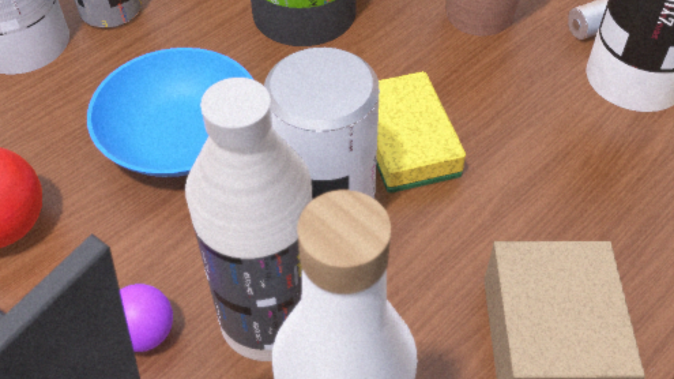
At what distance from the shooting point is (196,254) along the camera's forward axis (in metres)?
0.524

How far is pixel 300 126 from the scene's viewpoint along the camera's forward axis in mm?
433

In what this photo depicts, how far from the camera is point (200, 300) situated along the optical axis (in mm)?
502

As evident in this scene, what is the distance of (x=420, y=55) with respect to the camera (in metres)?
0.638

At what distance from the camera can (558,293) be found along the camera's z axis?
450 mm

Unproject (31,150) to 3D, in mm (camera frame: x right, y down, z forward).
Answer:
(-223, -28, 580)

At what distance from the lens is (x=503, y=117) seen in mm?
595

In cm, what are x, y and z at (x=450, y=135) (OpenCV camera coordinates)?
(7.9, -3.7, 55.1)

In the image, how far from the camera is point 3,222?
49.2cm

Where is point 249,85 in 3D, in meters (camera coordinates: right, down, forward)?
(-0.039, -0.046, 0.350)

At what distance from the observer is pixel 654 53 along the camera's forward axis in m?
0.554

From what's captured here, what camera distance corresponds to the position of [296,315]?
0.304 m
